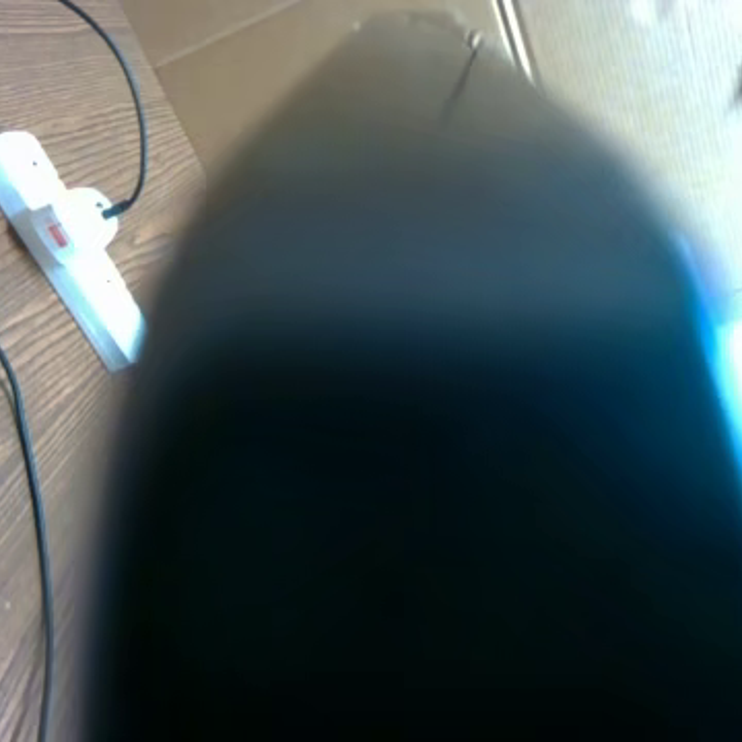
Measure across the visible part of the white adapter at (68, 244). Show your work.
Actual span ≈ 6.8 cm
Edges: (39, 265), (109, 218)
Span in the image = √((109 - 39)² + (265 - 218)²) = 84 px
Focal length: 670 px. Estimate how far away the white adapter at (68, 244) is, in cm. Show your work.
Distance from the camera = focal length × actual span / span in the image = 670 × 6.8 / 84 = 54.2 cm
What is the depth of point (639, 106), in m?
0.841
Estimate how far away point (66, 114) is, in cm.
63.7
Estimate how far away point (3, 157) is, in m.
0.501
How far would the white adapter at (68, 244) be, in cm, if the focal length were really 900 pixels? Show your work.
Distance from the camera = focal length × actual span / span in the image = 900 × 6.8 / 84 = 72.9 cm
